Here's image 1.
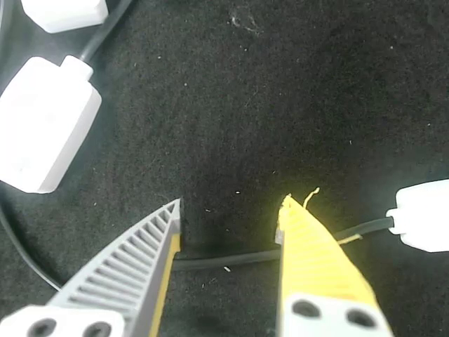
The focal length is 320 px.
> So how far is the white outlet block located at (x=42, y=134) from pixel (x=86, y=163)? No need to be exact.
3 centimetres.
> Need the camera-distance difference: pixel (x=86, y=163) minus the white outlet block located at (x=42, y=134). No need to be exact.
2 centimetres.
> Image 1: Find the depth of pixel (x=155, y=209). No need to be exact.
15 centimetres.
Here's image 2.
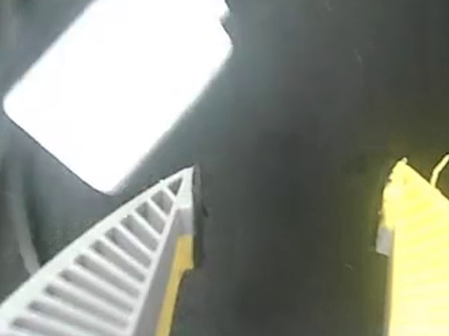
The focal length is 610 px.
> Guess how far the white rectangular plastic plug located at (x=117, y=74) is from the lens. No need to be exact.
16 centimetres.
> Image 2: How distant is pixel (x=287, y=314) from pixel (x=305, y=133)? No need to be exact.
5 centimetres.
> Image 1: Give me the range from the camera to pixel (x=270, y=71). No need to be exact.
16 centimetres.
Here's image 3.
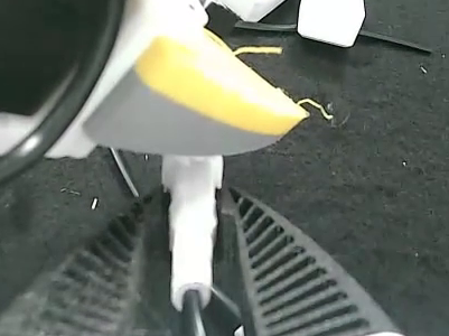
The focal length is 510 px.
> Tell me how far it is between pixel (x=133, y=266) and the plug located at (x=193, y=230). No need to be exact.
2 centimetres.
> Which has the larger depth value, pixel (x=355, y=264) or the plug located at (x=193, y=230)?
Pixel (x=355, y=264).
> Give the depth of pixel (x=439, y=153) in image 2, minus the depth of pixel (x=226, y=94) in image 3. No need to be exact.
7 centimetres.
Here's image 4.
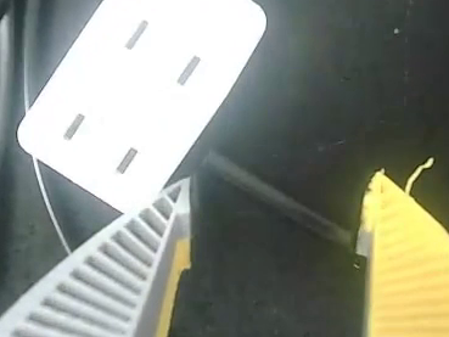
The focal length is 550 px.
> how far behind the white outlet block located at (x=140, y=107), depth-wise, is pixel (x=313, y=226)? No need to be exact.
3 centimetres.
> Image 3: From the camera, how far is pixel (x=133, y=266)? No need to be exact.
10 centimetres.
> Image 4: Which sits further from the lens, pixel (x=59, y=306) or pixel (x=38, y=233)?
Pixel (x=38, y=233).
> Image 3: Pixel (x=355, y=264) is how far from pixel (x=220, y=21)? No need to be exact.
11 centimetres.
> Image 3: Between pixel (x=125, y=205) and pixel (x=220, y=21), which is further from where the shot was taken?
Pixel (x=125, y=205).
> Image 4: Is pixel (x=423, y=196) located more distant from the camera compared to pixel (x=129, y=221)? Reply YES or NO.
YES.
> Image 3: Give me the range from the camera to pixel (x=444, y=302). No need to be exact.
21 centimetres.
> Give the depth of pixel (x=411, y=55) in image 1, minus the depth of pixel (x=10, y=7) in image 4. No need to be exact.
4 centimetres.
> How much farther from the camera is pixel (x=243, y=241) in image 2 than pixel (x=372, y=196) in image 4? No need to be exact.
5 centimetres.
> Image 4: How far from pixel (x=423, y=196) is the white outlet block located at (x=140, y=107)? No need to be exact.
8 centimetres.
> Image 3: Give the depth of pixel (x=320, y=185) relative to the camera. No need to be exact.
22 centimetres.
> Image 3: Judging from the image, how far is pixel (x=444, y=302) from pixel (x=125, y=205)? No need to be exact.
13 centimetres.
